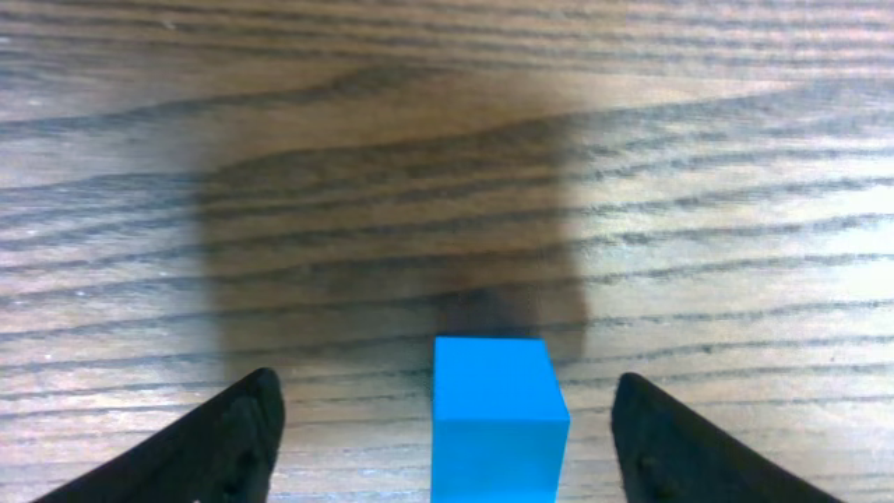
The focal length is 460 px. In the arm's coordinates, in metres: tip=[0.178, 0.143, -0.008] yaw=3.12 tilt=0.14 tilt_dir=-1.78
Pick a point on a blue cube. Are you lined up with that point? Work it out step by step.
Blue cube: pixel (499, 417)
Going straight down, the gripper lands at: (446, 396)
Offset right in the picture ≈ 0.010 m
Offset up in the picture ≈ 0.007 m (measured parallel to the ground, though from here the point appears below the landing spot)
Picture right, in the arm's axes = (cos(yaw), sin(yaw)) = (cos(3.12), sin(3.12)) = (-1.000, 0.022)
Picture up, in the arm's axes = (-sin(yaw), cos(yaw)) = (-0.022, -1.000)
Move = offset right × picture right + offset up × picture up = 0.010 × (-1.000, 0.022) + 0.007 × (-0.022, -1.000) = (-0.010, -0.007) m
New position = tip + move = (0.178, 0.143) + (-0.010, -0.007) = (0.168, 0.136) m
Length of the move = √((-0.010)² + (-0.007)²) = 0.012 m
Lined up (within 0.02 m)? 0.012 < 0.02, so yes
